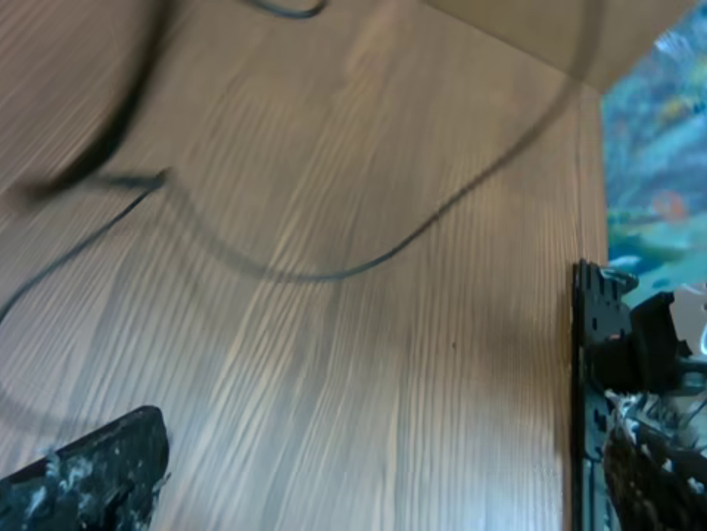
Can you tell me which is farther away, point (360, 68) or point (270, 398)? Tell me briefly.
point (360, 68)
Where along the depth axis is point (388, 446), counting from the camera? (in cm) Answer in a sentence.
The camera is 44.6 centimeters from point (388, 446).
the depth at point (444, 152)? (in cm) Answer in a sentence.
That's 63.8 centimeters.
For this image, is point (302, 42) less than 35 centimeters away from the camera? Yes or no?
no
